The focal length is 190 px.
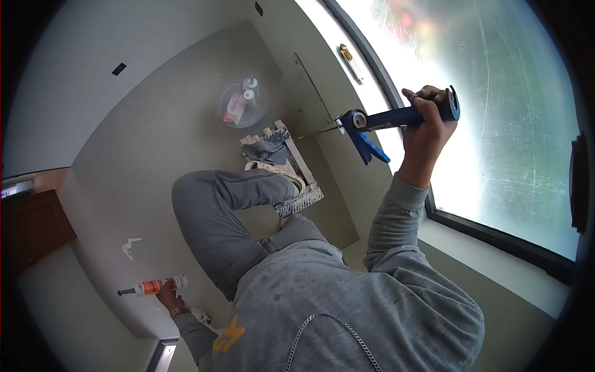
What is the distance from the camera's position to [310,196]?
0.943 m

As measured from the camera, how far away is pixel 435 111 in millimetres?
189

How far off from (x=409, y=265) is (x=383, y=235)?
0.095 meters

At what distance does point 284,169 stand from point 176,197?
54.2 cm

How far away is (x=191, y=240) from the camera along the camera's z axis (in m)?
0.447

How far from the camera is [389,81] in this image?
1.857ft

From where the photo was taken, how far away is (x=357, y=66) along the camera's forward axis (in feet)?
1.865

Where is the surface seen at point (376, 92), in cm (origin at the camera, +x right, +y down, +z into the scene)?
(30.0, -34.0, 60.0)

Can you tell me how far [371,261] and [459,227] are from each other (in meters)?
0.501

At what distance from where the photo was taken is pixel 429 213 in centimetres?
68.1

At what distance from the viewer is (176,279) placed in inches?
21.05

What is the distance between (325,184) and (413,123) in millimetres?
1275

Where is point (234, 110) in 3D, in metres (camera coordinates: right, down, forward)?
(-0.328, -0.397, 0.937)

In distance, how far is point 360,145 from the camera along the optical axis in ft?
1.421

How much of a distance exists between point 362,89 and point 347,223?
1.170m

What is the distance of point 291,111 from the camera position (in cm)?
128.6

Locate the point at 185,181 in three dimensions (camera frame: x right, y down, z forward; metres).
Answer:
(-0.308, -0.009, 0.470)

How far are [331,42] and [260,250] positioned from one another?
2.491 ft
